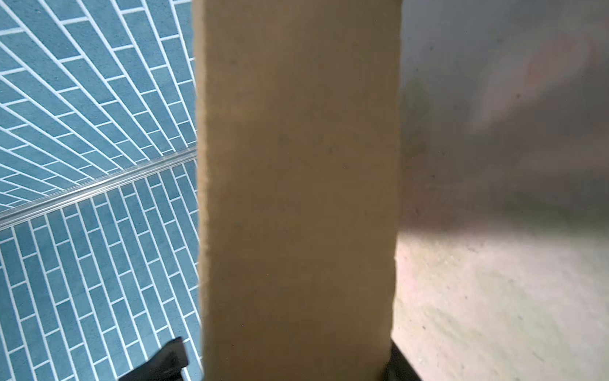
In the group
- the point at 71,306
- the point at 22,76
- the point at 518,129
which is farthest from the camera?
the point at 71,306

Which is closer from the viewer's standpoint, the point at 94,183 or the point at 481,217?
the point at 481,217

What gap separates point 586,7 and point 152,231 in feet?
3.11

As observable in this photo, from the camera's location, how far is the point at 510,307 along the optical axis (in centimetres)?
10.7

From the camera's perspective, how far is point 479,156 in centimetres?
9.7

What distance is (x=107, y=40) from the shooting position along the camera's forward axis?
1.443 feet

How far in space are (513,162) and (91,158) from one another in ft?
2.94

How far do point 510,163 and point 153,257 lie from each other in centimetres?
91.7

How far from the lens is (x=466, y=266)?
0.12 metres

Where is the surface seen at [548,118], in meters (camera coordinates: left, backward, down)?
(-0.073, -0.074, -0.020)

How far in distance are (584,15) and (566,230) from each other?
0.06m

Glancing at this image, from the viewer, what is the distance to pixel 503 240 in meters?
0.10

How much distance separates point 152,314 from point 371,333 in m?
0.89

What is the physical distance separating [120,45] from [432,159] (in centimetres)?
56.6

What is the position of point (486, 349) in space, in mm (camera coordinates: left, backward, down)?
(-97, -128, 79)

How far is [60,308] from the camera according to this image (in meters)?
0.70

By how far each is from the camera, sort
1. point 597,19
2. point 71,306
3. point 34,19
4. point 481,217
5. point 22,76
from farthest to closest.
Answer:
point 71,306 > point 22,76 > point 34,19 > point 481,217 > point 597,19

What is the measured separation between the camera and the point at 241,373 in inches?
2.32

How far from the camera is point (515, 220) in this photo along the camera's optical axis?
3.63 inches

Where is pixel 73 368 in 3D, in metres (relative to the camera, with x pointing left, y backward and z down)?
(0.642, -0.676, 0.462)

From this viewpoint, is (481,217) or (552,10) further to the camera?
(481,217)

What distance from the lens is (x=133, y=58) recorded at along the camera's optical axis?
0.49 metres

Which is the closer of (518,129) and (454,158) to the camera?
(518,129)
